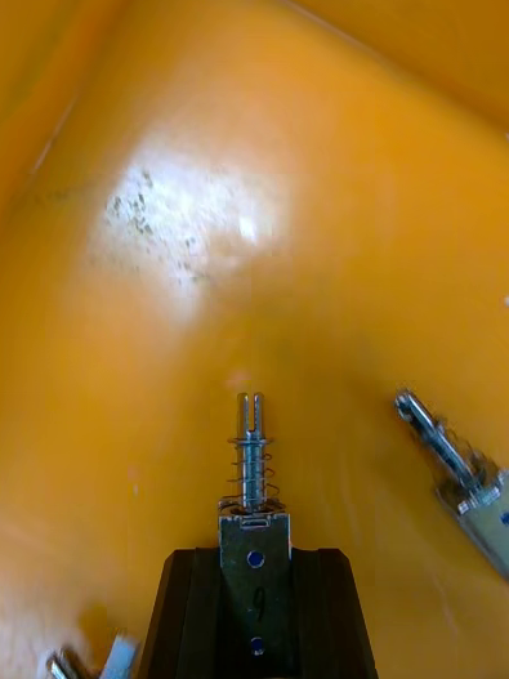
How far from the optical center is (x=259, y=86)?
113 mm

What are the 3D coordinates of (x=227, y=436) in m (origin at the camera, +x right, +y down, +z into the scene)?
(-0.006, 0.022, 0.115)

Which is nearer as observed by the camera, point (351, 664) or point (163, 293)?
point (351, 664)

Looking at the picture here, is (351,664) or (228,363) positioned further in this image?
(228,363)

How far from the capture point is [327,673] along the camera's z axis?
0.074 m

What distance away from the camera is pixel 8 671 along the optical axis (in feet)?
0.378

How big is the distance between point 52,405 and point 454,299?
0.309 feet

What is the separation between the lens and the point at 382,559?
0.383 ft

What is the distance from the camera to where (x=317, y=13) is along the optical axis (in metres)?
0.111

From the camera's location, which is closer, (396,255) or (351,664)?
(351,664)

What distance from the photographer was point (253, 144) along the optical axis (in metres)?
0.113

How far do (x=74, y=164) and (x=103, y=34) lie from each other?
30mm

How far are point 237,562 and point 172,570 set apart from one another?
0.041 feet

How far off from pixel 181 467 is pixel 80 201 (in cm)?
6.4

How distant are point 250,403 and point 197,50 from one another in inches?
3.17

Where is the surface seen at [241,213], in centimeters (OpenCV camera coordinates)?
(-0.3, -2.8, 11.4)

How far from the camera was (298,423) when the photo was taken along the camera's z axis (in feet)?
0.378

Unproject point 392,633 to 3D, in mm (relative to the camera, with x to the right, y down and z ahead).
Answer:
(32, 68, 117)

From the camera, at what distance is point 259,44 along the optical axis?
0.368ft

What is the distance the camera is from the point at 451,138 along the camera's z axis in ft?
0.374

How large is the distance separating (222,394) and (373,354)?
1.39 inches
